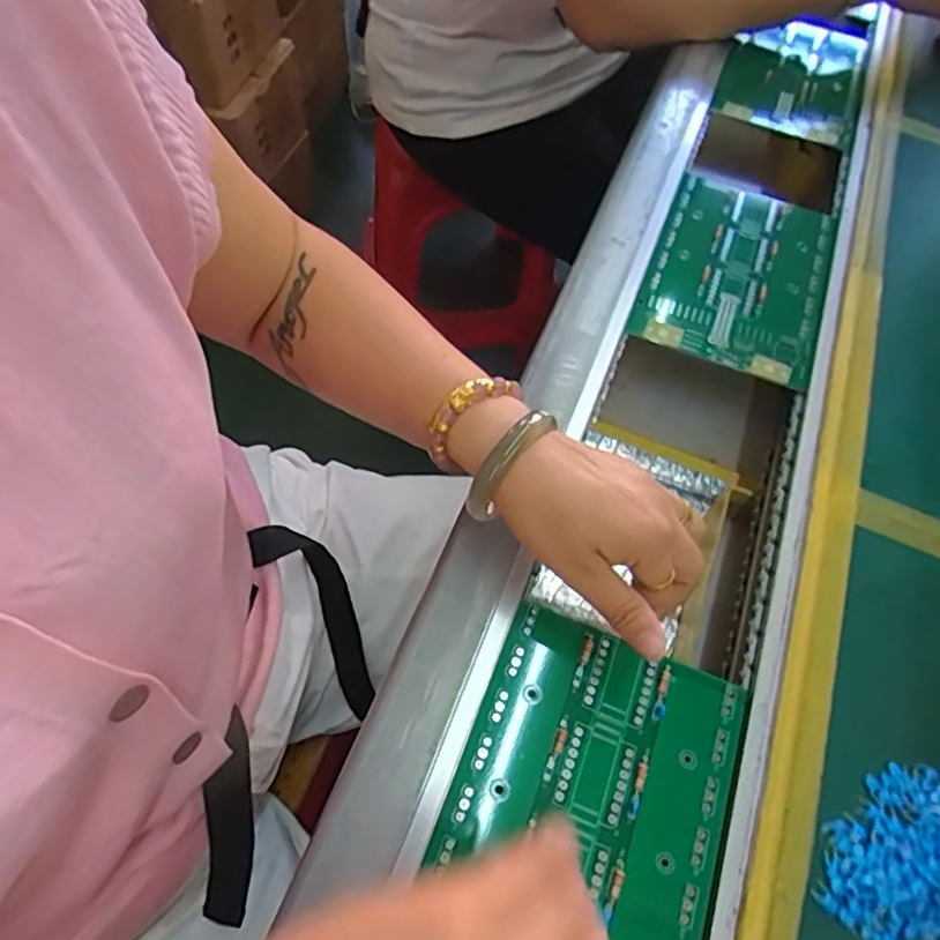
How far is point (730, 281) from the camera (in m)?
0.48
